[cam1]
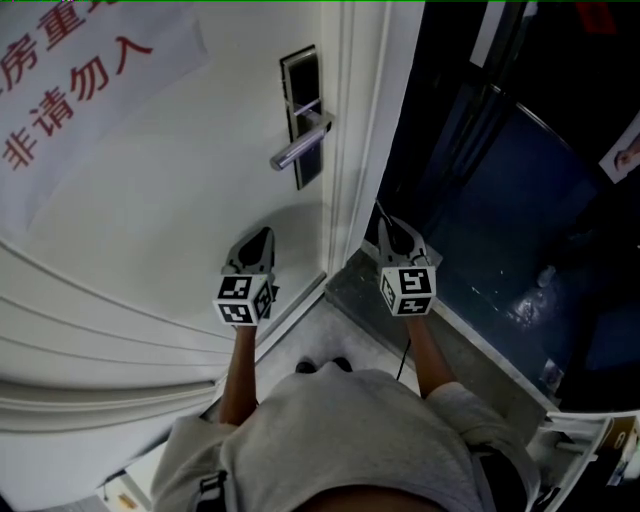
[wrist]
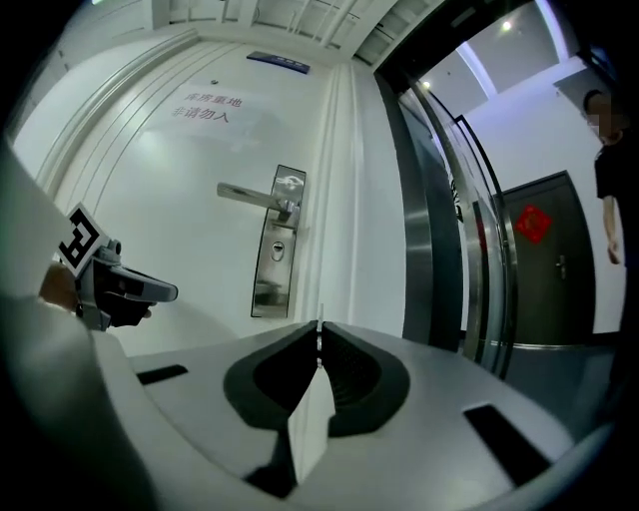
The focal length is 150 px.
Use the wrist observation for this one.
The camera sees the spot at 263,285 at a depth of 10.7 in.
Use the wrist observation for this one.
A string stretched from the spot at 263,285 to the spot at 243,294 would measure 1.7 in.
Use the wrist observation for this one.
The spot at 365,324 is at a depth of 12.3 in.
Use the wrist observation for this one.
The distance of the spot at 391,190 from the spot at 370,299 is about 13.2 in.
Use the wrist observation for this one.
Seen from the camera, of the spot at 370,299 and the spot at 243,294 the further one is the spot at 370,299.
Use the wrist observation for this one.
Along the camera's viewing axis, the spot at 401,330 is 14.2 in out.
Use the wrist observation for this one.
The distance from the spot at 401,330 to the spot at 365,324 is 5.6 in.
